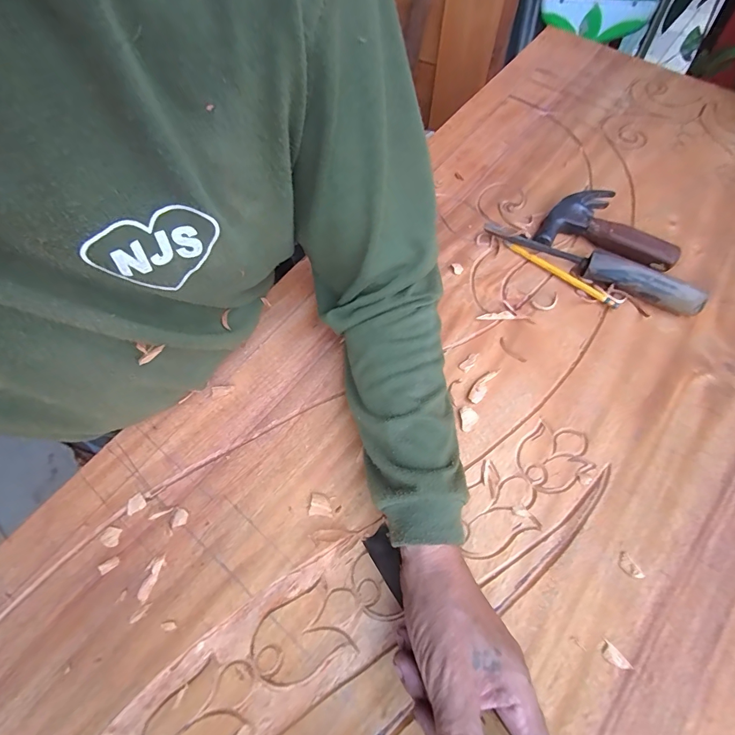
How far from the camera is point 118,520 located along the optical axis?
0.365 m

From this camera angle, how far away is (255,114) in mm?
201

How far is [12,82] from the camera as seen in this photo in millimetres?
146

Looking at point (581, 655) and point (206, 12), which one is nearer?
point (206, 12)

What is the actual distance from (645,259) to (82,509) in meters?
0.629

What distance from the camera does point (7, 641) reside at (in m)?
0.333

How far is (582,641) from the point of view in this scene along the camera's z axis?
0.994 feet

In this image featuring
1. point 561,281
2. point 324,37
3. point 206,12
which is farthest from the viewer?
point 561,281

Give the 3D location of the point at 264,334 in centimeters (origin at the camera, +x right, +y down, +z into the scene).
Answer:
(-11.4, -3.7, 43.6)

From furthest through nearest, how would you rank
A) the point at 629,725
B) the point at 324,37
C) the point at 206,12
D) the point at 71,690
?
the point at 71,690
the point at 629,725
the point at 324,37
the point at 206,12

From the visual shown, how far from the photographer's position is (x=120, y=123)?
17.3cm

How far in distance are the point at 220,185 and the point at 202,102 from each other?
44mm

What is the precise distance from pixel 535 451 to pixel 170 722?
368 mm

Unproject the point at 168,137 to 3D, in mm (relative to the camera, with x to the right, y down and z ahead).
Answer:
(-94, -109, 187)

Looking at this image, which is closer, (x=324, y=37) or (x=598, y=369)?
(x=324, y=37)

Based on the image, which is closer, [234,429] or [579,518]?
[579,518]

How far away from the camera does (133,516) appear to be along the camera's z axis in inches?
14.38

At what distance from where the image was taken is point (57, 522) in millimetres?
367

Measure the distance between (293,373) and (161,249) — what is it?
0.200m

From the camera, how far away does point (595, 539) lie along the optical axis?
13.02 inches

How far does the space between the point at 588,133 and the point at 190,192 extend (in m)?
0.570

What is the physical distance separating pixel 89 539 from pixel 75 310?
241 millimetres

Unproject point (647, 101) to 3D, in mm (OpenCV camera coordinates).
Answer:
(418, -397, 559)
